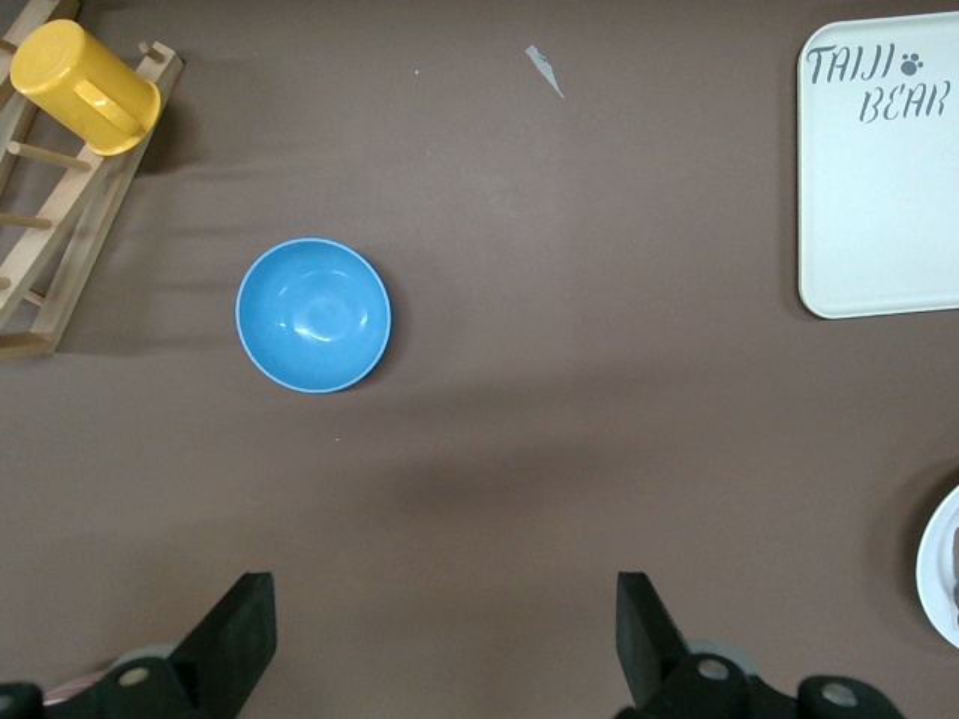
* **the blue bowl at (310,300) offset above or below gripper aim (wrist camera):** 0.09 m up
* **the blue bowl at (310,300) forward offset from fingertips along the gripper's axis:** 0.38 m
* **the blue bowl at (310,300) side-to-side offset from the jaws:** 0.15 m to the left
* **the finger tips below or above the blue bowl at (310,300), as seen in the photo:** below
